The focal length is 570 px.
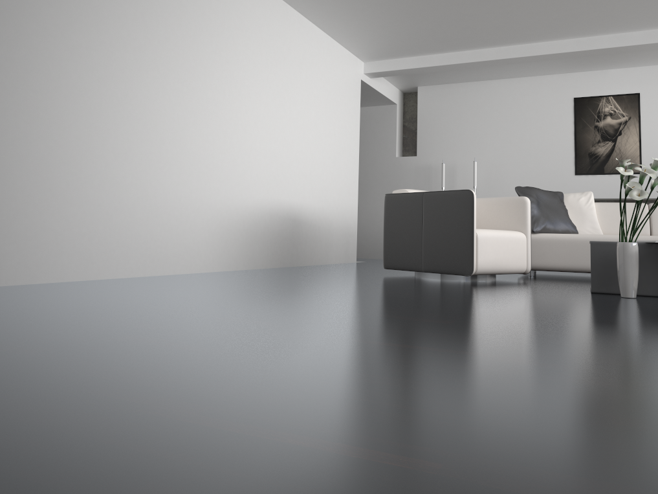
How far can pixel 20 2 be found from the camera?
2.80 m

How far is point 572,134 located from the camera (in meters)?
7.17

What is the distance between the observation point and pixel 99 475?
0.71 m

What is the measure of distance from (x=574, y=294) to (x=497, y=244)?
0.87 metres

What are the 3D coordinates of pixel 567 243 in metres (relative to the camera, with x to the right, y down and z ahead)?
(2.06, -0.03, 4.95)

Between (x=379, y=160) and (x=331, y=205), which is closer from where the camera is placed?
(x=331, y=205)

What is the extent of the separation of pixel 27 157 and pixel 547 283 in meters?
3.54

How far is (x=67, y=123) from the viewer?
3118 mm

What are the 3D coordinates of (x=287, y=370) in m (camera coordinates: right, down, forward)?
(-0.09, 0.26, 1.27)

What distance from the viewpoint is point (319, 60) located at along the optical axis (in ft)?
19.2

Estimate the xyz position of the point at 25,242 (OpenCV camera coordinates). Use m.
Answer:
(-1.56, -0.02, 2.95)

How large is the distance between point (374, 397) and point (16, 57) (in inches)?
107

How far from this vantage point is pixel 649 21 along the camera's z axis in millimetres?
5398

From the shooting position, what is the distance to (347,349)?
1.51 meters

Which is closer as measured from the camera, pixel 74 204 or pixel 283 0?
pixel 74 204

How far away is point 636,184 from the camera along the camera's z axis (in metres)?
3.14

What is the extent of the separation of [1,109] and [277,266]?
2884 mm

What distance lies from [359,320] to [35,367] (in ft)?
3.62

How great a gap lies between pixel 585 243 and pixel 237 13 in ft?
11.5

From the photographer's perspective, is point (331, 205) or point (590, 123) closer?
point (331, 205)

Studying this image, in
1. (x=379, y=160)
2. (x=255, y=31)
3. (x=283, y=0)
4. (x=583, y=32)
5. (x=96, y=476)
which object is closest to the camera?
(x=96, y=476)

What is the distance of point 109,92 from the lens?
3362 mm

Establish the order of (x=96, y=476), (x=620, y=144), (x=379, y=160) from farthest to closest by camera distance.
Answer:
1. (x=379, y=160)
2. (x=620, y=144)
3. (x=96, y=476)
